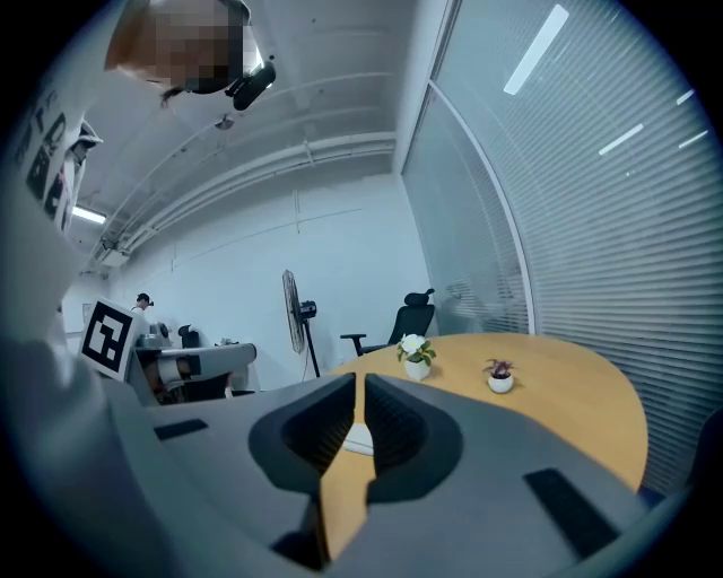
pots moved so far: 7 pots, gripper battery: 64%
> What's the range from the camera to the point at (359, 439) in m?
Approximately 0.28 m
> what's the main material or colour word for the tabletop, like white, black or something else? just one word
yellow
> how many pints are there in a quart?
there are 2 pints in a quart.
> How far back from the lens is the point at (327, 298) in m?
Approximately 1.91 m
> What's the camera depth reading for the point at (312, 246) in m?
Approximately 1.96 m
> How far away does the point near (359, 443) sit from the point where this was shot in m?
Approximately 0.27 m
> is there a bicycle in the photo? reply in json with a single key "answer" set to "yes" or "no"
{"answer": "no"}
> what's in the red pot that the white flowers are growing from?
the pot is white, not red
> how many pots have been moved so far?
7 pots
